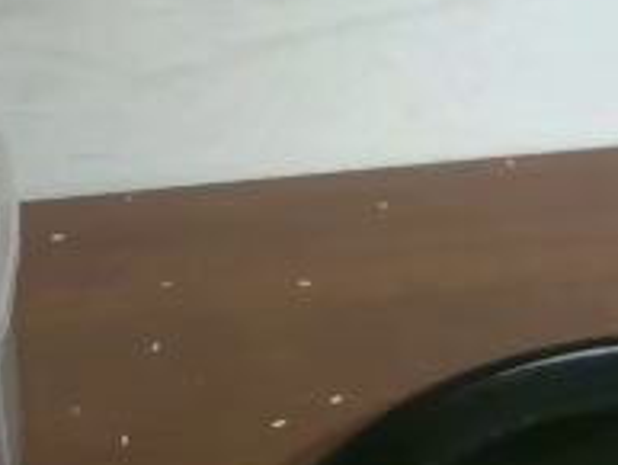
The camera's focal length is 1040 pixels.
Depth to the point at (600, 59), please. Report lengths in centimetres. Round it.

64

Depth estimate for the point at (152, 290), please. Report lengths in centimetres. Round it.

51

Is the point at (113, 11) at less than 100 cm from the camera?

Yes.

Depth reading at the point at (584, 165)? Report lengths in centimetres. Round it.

63

